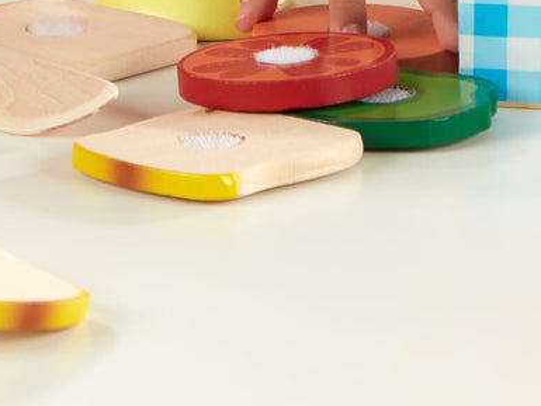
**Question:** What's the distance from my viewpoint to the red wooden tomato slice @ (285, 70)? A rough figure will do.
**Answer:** 87 cm

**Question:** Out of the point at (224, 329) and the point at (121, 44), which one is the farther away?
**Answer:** the point at (121, 44)

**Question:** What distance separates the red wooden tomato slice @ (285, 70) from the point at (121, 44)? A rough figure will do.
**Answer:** 9 cm

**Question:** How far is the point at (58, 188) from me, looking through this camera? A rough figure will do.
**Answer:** 84 cm

